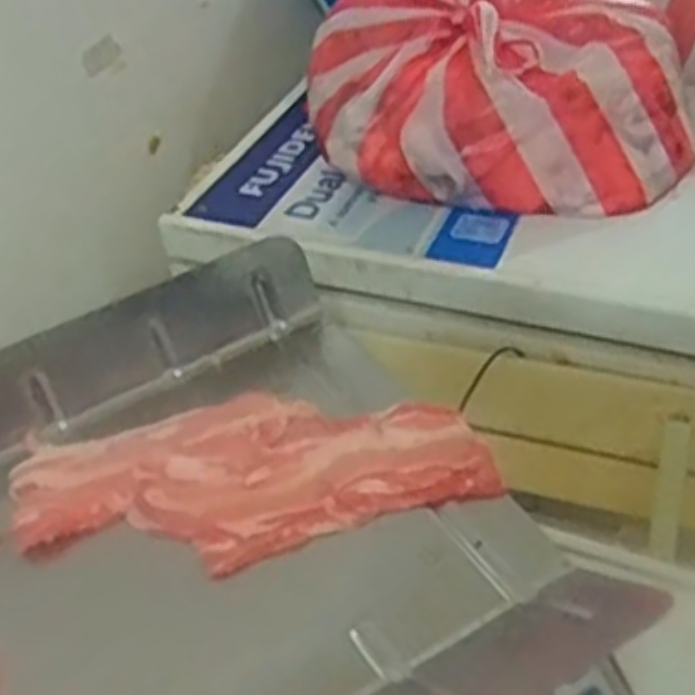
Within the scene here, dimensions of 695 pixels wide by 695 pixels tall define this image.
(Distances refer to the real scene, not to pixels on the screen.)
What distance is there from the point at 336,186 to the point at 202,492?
18.83 inches

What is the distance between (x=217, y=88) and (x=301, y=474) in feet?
2.241

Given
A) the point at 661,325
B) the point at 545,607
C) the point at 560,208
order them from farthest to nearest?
the point at 560,208 > the point at 661,325 > the point at 545,607

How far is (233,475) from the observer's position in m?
0.581

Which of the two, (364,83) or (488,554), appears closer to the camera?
(488,554)

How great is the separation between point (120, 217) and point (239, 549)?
1.874 ft

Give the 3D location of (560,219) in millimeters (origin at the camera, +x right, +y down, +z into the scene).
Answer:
(180, -109, 921)

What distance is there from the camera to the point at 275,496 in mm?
571

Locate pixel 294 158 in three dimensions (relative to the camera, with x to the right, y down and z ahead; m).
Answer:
(-0.050, -0.179, 1.049)

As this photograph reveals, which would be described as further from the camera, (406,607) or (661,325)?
(661,325)

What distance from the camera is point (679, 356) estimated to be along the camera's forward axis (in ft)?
2.753

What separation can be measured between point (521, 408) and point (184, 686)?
47.6 centimetres

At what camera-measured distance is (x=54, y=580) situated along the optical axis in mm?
556

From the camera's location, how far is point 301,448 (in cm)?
58.9

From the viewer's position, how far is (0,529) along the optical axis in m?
0.582

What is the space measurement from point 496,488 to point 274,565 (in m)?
0.119

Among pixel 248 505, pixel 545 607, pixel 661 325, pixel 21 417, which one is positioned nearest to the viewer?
pixel 545 607

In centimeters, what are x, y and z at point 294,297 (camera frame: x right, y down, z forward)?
(-3.2, -3.0, 67.8)

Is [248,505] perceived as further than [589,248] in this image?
No

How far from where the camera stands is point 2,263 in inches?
36.91

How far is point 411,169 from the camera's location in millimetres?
919

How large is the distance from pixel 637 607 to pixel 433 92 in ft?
1.838

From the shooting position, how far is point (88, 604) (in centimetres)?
54.4
